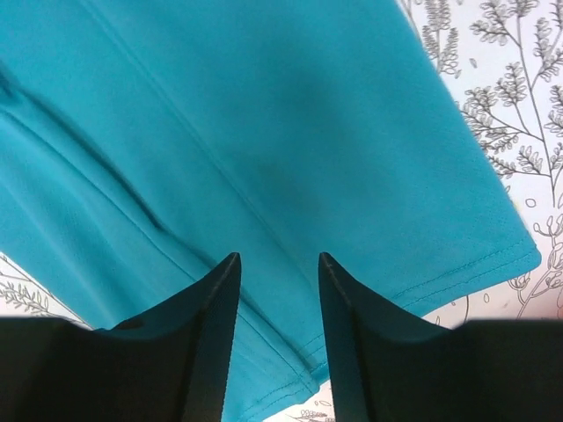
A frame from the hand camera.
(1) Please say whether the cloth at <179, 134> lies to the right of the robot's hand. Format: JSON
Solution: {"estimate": false}
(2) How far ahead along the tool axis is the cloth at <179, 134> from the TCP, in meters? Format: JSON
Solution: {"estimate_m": 0.056}
